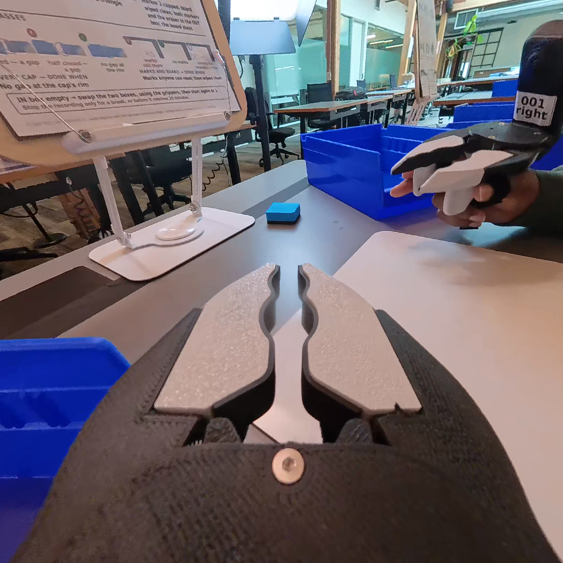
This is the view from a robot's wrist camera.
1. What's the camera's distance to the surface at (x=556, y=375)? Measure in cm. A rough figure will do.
18
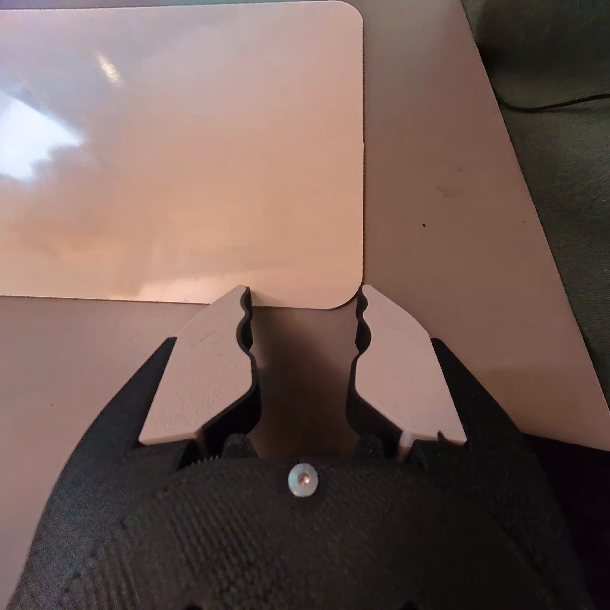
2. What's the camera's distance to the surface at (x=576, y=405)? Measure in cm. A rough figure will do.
13
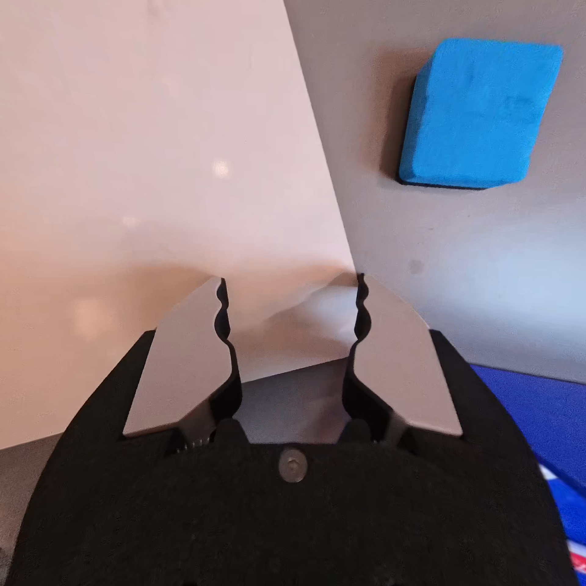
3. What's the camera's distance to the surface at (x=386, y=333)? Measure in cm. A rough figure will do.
9
